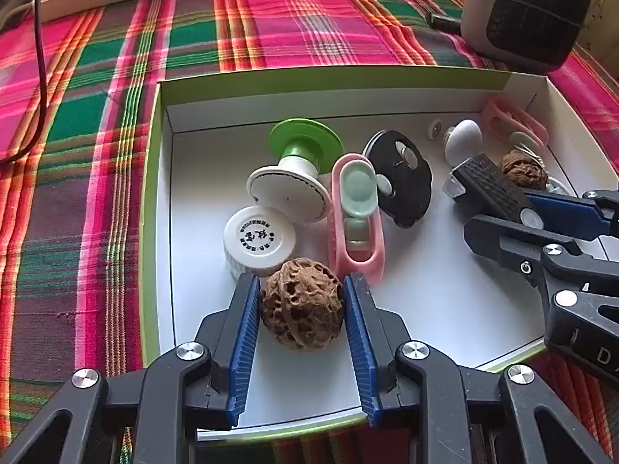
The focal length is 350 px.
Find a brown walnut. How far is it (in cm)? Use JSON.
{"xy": [301, 311], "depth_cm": 10.1}
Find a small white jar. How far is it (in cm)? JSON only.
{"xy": [259, 243], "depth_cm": 12.2}
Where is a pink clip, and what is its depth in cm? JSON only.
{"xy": [355, 225], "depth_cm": 12.5}
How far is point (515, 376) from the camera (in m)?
0.061
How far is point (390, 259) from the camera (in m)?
0.143
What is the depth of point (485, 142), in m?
0.190
